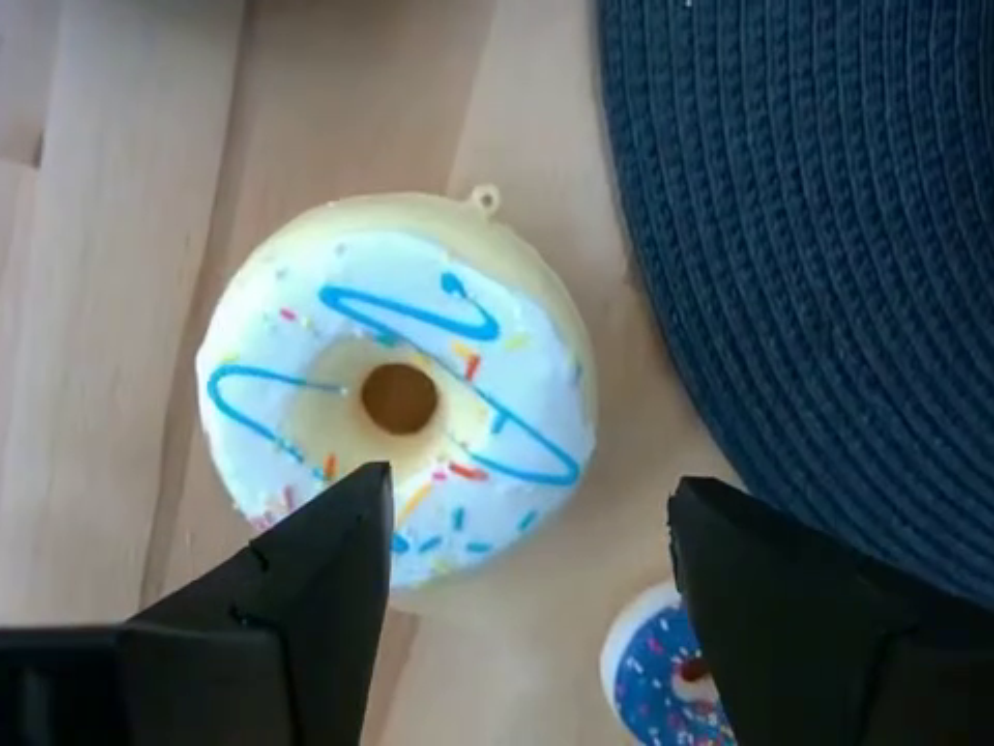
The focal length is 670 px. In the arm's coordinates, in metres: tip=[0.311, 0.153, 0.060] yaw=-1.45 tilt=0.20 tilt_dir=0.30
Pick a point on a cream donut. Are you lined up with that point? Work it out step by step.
Cream donut: at (400, 405)
Where the gripper would land: (534, 460)
Error right in the picture ~ -0.028 m
Error up in the picture ~ 0.007 m
Picture right, in the arm's axes = (cos(yaw), sin(yaw)) = (cos(-1.45), sin(-1.45)) = (0.121, -0.993)
Picture up, in the arm's axes = (-sin(yaw), cos(yaw)) = (0.993, 0.121)
Move = error right * picture right + error up * picture up = -0.028 * (0.121, -0.993) + 0.007 * (0.993, 0.121) = (0.004, 0.029) m
Goal = tip + move = (0.311, 0.153) + (0.004, 0.029) = (0.315, 0.182) m
Length of the move = sqrt(0.004**2 + 0.029**2) = 0.029 m
Lined up (within 0.02 m)? 0.029 >= 0.02, so no
